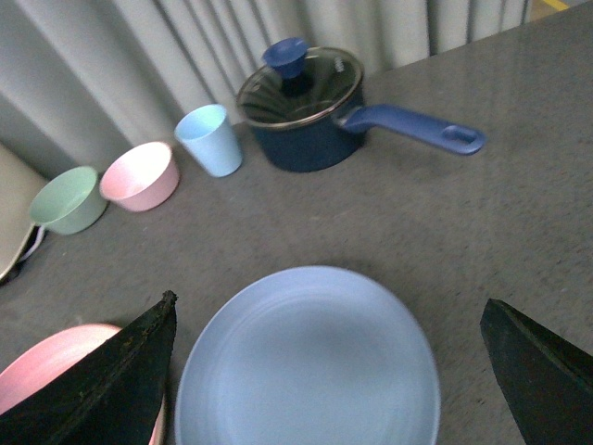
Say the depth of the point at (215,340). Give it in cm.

35.8 centimetres

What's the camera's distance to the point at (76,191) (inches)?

24.4 inches

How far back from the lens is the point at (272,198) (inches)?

19.3 inches

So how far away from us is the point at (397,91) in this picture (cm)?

56.0 centimetres

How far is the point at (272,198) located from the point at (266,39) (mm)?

238 millimetres

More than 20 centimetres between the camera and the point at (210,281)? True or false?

true

